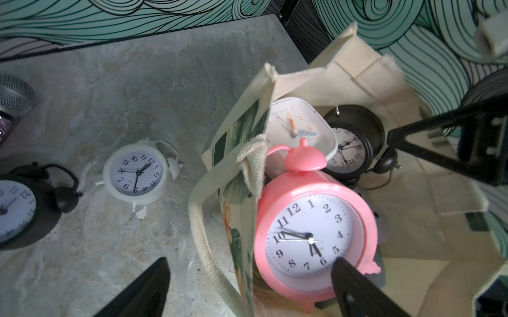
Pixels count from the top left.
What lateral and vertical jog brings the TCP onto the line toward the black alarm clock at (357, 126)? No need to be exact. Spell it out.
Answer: Right one hundred thirty millimetres and up twenty-seven millimetres
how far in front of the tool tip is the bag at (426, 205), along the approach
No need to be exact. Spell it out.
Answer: One hundred millimetres
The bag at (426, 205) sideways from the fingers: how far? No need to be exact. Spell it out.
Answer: Right two hundred four millimetres
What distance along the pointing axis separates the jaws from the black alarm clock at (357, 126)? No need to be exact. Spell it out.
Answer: One hundred forty-nine millimetres
